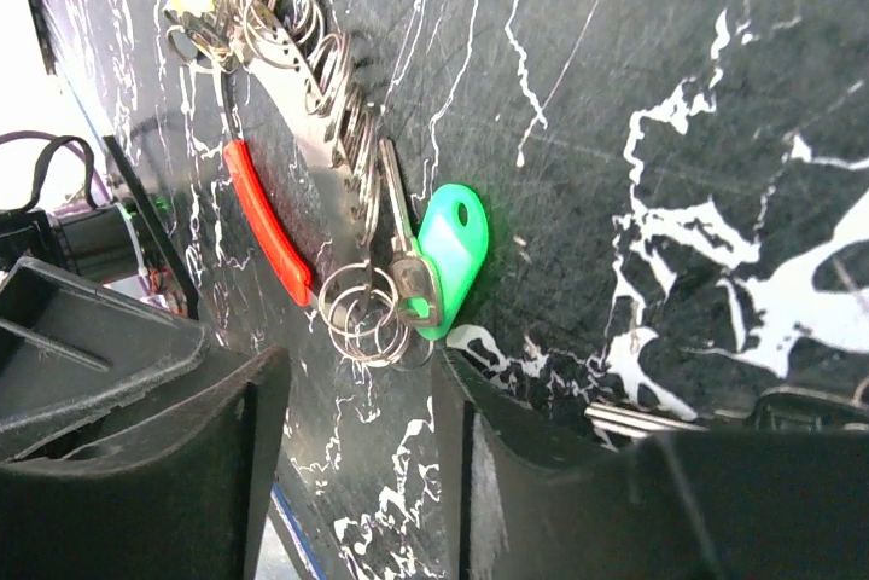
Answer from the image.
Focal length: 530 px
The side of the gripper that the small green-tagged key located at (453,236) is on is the right.
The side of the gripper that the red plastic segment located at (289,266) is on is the left.
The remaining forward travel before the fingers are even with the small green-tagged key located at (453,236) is 1cm.
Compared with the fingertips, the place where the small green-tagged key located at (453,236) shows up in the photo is higher.
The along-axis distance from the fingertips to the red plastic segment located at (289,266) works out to 6cm.
